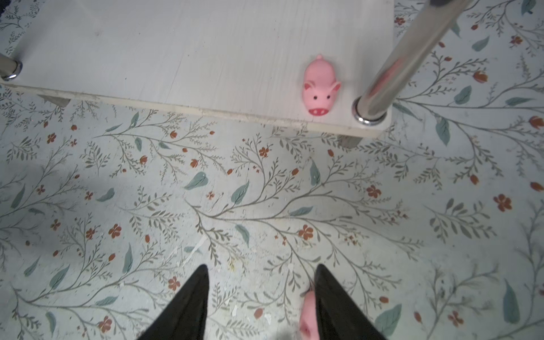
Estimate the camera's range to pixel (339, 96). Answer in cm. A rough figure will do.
19 cm
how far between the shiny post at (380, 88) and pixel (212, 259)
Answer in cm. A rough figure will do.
23 cm
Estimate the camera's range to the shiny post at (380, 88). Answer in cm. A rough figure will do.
15 cm
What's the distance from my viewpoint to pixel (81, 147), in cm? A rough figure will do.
29 cm
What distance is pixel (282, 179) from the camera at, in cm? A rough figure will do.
24 cm
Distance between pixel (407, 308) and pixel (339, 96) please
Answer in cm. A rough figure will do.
21 cm
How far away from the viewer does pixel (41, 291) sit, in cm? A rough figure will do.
24 cm
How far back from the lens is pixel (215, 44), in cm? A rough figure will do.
23 cm
